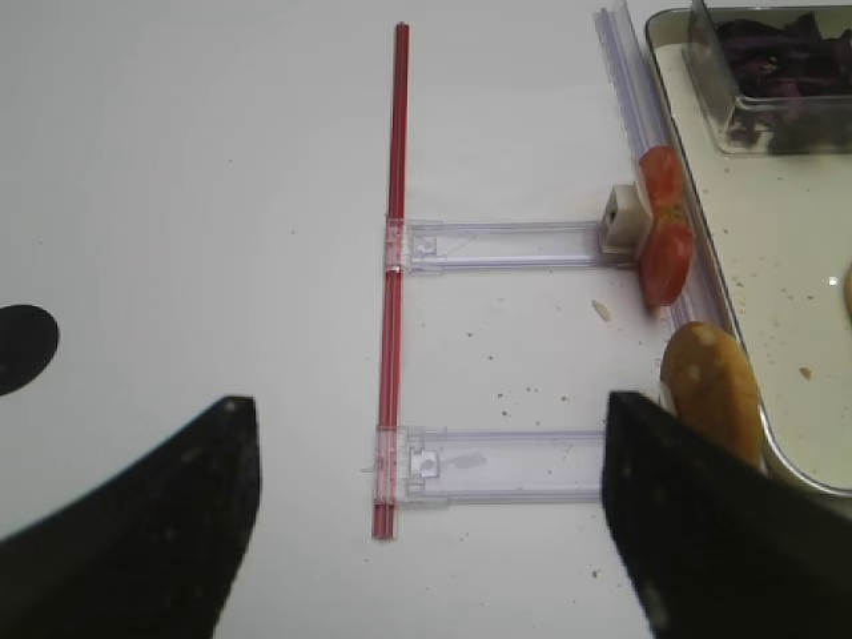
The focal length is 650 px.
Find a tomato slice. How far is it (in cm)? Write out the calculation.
Location: (670, 246)
Opposite edges: (653, 307), (675, 222)
Size in the image = sqrt((675 - 653)**2 + (307 - 222)**2) = 88 px
Real size ~ 4.9 cm
Distance = focal length * real size / size in the image = 650 * 4.9 / 88 = 36.2 cm
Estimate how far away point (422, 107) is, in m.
0.48
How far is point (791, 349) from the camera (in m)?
0.36
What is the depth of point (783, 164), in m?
0.44
